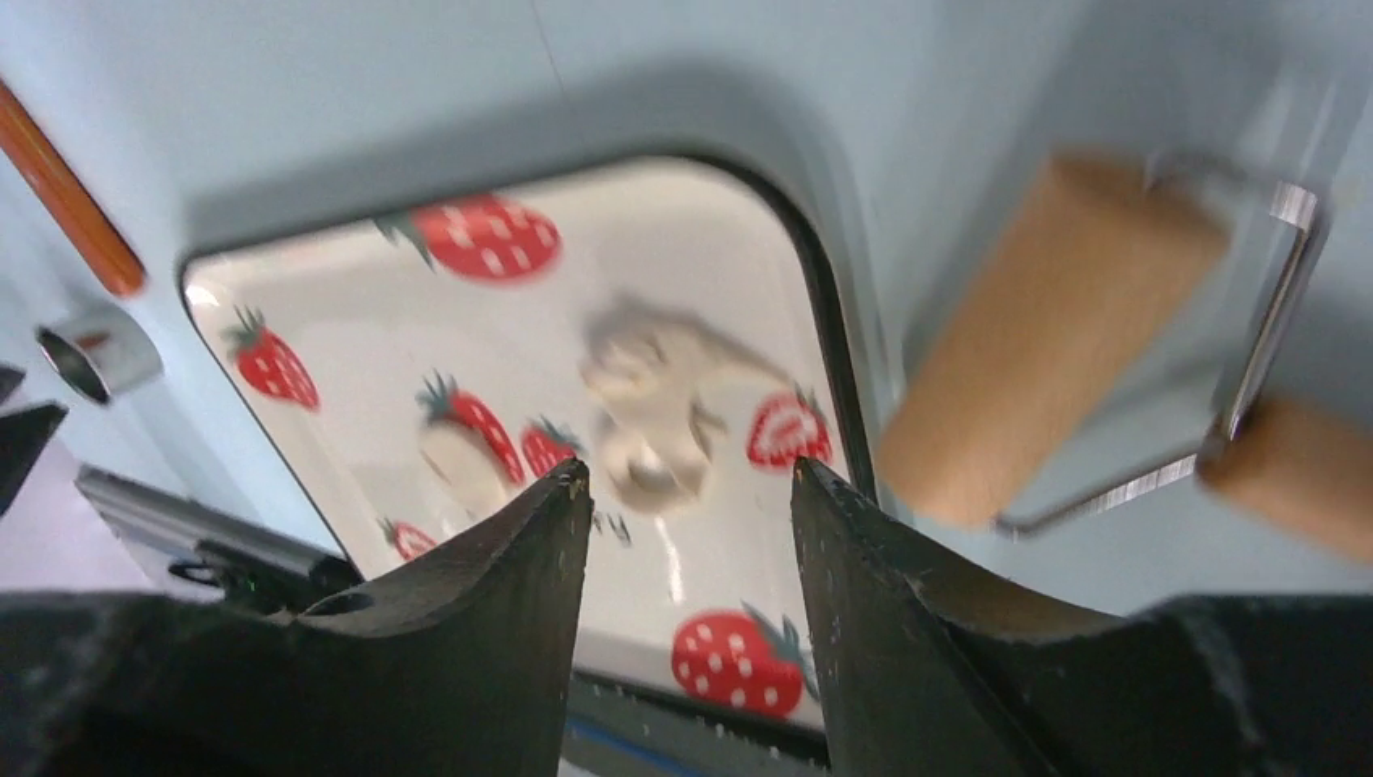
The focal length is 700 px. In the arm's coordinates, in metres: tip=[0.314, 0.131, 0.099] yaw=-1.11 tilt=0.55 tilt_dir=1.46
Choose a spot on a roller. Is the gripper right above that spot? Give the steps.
Roller: at (1037, 389)
Where the gripper would land: (814, 315)
Offset right in the image ≈ 0.063 m
Offset up in the image ≈ 0.008 m, ignoring height (the point only appears below the landing spot because of the viewpoint)
Image right, in the arm's axes = (cos(yaw), sin(yaw)) = (cos(-1.11), sin(-1.11)) = (0.445, -0.896)
Image up, in the arm's axes = (-sin(yaw), cos(yaw)) = (0.896, 0.445)
Move = offset right × image right + offset up × image up = 0.063 × (0.445, -0.896) + 0.008 × (0.896, 0.445) = (0.035, -0.053) m
Goal = tip + move = (0.314, 0.131) + (0.035, -0.053) = (0.349, 0.078) m
Distance to move = √(0.035² + (-0.053)²) = 0.064 m
Lined up (within 0.02 m)? 0.064 ≥ 0.02, so no
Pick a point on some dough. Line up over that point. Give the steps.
Dough: at (646, 366)
Where the gripper would land: (814, 315)
Offset right in the image ≈ -0.062 m
Offset up in the image ≈ -0.039 m
Image right, in the arm's axes = (cos(yaw), sin(yaw)) = (cos(-1.11), sin(-1.11)) = (0.445, -0.896)
Image up, in the arm's axes = (-sin(yaw), cos(yaw)) = (0.896, 0.445)
Move = offset right × image right + offset up × image up = -0.062 × (0.445, -0.896) + (-0.039) × (0.896, 0.445) = (-0.063, 0.038) m
Goal = tip + move = (0.314, 0.131) + (-0.063, 0.038) = (0.251, 0.169) m
Distance to move = √((-0.063)² + 0.038²) = 0.074 m
Already lined up (within 0.02 m)? 0.074 ≥ 0.02, so no
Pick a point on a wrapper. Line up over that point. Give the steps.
Wrapper: at (462, 462)
Where the gripper would land: (814, 315)
Offset right in the image ≈ -0.166 m
Offset up in the image ≈ -0.121 m
Image right, in the arm's axes = (cos(yaw), sin(yaw)) = (cos(-1.11), sin(-1.11)) = (0.445, -0.896)
Image up, in the arm's axes = (-sin(yaw), cos(yaw)) = (0.896, 0.445)
Move = offset right × image right + offset up × image up = -0.166 × (0.445, -0.896) + (-0.121) × (0.896, 0.445) = (-0.182, 0.095) m
Goal = tip + move = (0.314, 0.131) + (-0.182, 0.095) = (0.132, 0.226) m
Distance to move = √((-0.182)² + 0.095²) = 0.205 m
Already lined up (within 0.02 m)? 0.205 ≥ 0.02, so no
